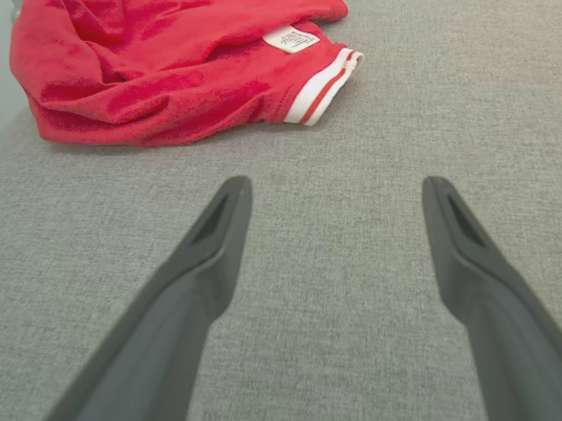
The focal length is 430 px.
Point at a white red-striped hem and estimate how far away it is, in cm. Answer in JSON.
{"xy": [325, 82], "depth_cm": 24.0}
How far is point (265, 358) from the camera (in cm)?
16.4
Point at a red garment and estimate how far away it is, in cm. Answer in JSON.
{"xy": [146, 65], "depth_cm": 26.8}
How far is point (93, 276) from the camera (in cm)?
18.9
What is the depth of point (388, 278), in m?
0.181
